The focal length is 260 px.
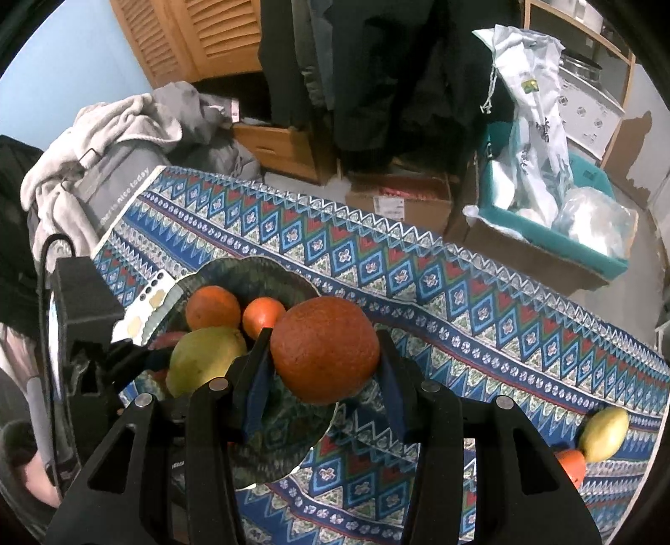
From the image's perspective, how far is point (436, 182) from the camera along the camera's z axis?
617 millimetres

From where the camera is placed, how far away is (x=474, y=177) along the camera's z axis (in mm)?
404

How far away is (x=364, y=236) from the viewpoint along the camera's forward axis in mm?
298

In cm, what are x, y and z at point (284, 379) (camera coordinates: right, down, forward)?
(-2.0, 4.3, 9.7)

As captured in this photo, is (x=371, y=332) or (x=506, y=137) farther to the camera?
(x=506, y=137)

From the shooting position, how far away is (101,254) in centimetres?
34.8

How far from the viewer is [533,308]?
0.739 ft

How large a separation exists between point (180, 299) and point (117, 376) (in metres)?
0.19

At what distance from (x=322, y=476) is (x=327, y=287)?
0.20 m

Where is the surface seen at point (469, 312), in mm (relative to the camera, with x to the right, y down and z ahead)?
(139, 41, 240)

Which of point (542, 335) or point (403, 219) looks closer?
point (542, 335)

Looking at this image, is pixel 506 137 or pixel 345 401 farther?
pixel 506 137

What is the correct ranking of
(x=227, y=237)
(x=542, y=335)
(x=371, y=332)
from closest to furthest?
(x=371, y=332) < (x=542, y=335) < (x=227, y=237)

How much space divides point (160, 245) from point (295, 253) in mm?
247

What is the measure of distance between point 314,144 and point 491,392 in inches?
28.67

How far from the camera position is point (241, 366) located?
0.09 meters

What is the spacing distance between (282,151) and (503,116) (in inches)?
25.35

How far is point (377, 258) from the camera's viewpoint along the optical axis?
0.950ft

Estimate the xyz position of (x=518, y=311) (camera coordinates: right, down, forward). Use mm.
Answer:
(202, 43, 231)

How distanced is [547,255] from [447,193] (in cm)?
31.2

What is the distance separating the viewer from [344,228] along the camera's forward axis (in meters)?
0.30

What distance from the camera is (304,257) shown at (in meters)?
0.31

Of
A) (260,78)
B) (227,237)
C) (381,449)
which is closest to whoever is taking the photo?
(381,449)
